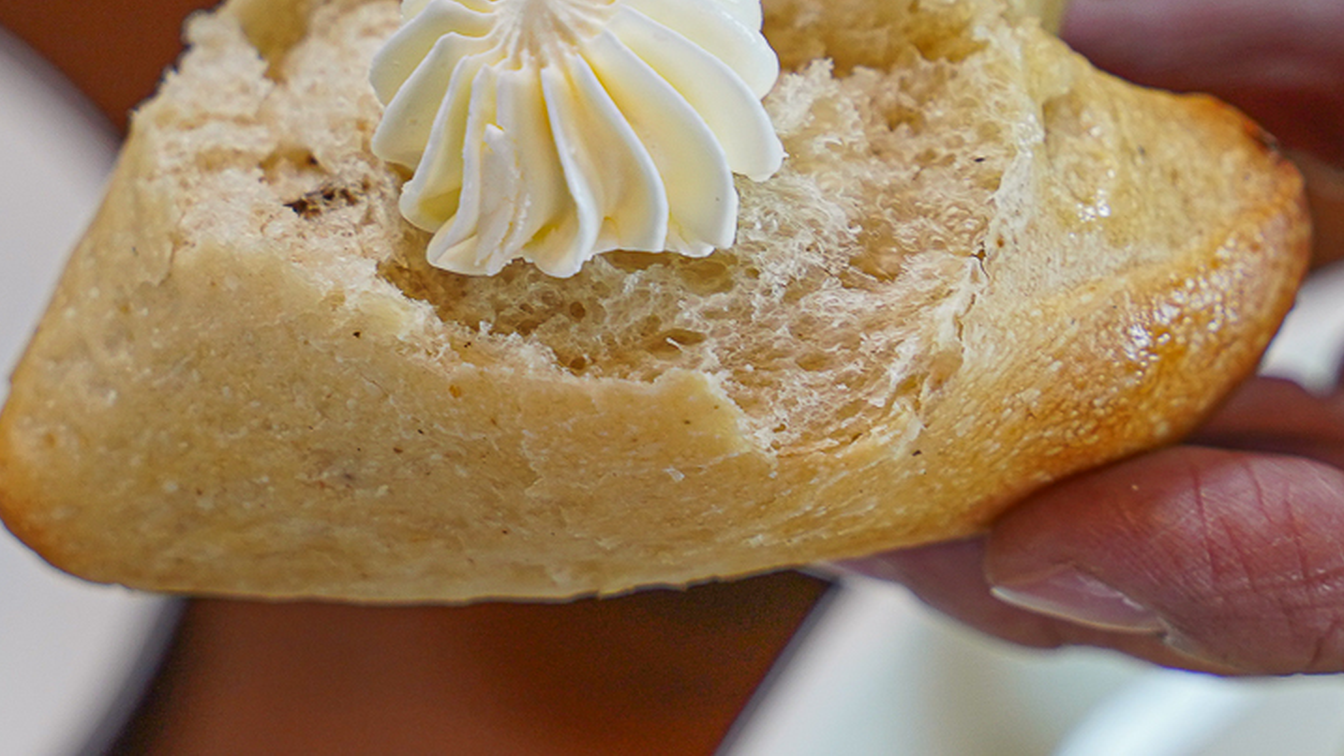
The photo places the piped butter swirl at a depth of 16 cm.
